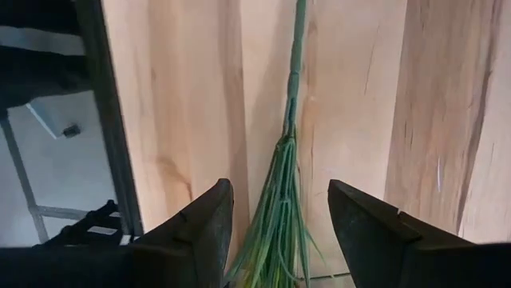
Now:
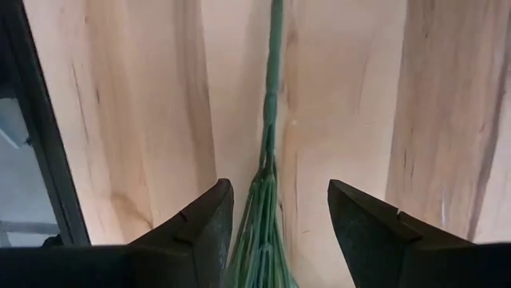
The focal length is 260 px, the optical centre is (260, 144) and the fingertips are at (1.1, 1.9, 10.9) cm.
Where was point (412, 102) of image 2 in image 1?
[411, 81]
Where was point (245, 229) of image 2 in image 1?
[269, 185]
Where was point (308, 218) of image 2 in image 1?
[321, 180]
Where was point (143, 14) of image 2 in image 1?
[194, 9]
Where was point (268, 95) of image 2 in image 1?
[292, 74]
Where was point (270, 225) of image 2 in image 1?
[289, 181]
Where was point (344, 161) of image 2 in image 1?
[353, 132]
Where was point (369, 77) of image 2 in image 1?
[375, 61]
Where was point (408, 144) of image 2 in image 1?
[408, 118]
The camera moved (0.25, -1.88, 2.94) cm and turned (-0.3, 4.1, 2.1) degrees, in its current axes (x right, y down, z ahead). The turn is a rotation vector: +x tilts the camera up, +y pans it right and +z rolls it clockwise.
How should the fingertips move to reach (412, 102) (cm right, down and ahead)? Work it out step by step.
Match in image 1: (411, 81)
Lens distortion: small
Without the rotation = (411, 81) rotated by (0.3, -4.1, -2.1) degrees = (385, 77)
Shift in x = 385 - 412 = -27 px
Pixels from centre = 385 - 260 = 125 px
Depth = (focal length · move right - pixels from centre · move ahead) / shift = (260 · 0.25 - 125 · 2.94) / (-27) = (65 - 367.5) / (-27) = -302.5 / (-27) = 11.2 cm
Right of the camera = (x - centre x) · depth / focal length = (412 - 260) · 11.2 / 260 = 6.5 cm
Down from the camera = (y - centre y) · depth / focal length = (102 - 144) · 11.2 / 260 = -1.8 cm
From the fingertips = (right, down, depth) - fingertips = (6.5, -1.8, 11.2) - (1.1, 1.9, 10.9) = (5.4, -3.7, 0.3) cm
Between the fingers? no
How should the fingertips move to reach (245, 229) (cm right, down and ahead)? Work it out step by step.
Match in image 1: (269, 185)
Lens distortion: small
Without the rotation = (269, 185) rotated by (0.3, -4.1, -2.1) degrees = (252, 184)
Shift in y = 184 - 229 = -45 px
Pixels from centre = 184 - 144 = 40 px
Depth = (focal length · move down - pixels from centre · move ahead) / shift = (260 · (-1.88) - 40 · 2.94) / (-45) = (-488.8 - 117.6) / (-45) = -606.4 / (-45) = 13.5 cm
Right of the camera = (x - centre x) · depth / focal length = (245 - 260) · 13.5 / 260 = -0.8 cm
Down from the camera = (y - centre y) · depth / focal length = (229 - 144) · 13.5 / 260 = 4.4 cm
From the fingertips = (right, down, depth) - fingertips = (-0.8, 4.4, 13.5) - (1.1, 1.9, 10.9) = (-1.9, 2.5, 2.6) cm
Between the fingers? no
